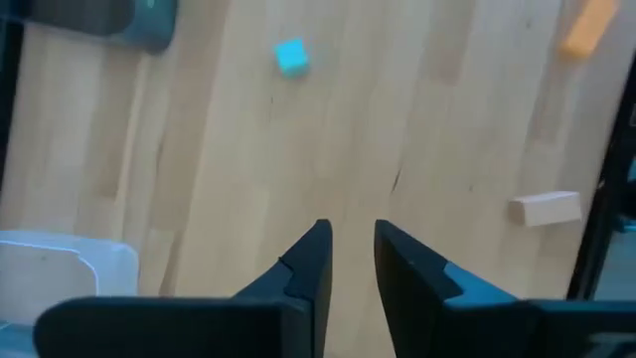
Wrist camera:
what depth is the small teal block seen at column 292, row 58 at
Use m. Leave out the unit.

0.35

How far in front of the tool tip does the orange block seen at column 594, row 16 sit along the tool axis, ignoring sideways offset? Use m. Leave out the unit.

0.31

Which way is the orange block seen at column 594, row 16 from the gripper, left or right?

right

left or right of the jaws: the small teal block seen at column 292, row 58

left

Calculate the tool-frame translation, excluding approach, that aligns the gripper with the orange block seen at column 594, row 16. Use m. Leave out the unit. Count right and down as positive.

[0.30, -0.11]

